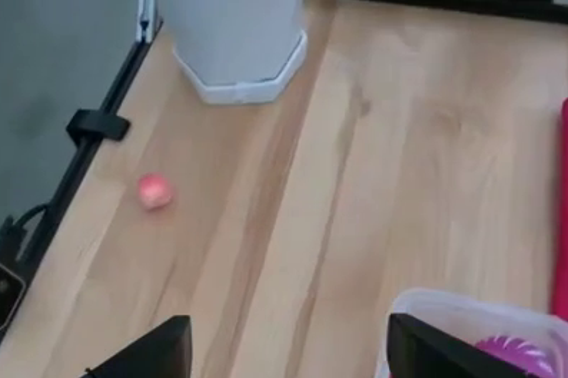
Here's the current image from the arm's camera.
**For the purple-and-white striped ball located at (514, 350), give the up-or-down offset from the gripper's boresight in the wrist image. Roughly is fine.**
Down by 0.10 m

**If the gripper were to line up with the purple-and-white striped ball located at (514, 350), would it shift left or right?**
Right

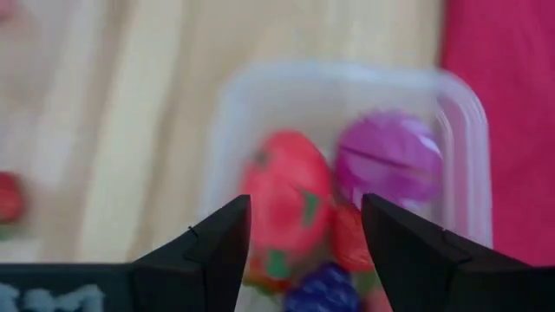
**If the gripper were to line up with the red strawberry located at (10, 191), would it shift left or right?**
Left

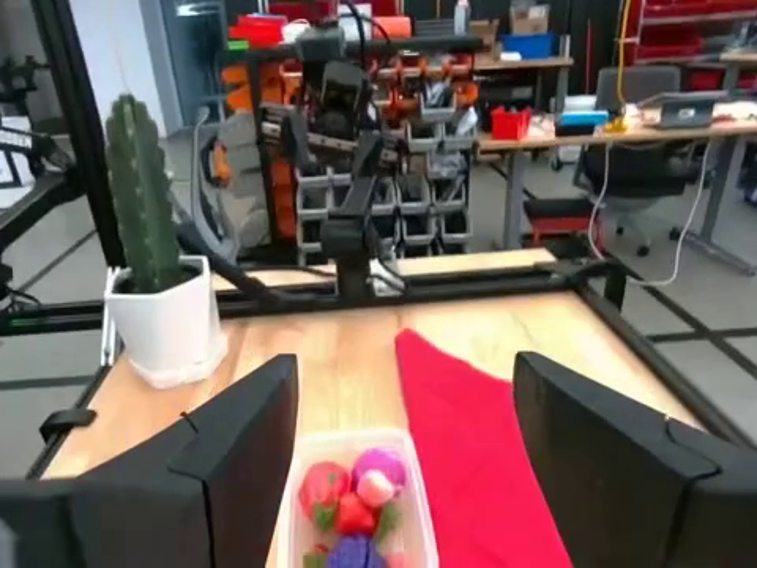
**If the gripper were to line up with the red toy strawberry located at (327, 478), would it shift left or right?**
Left

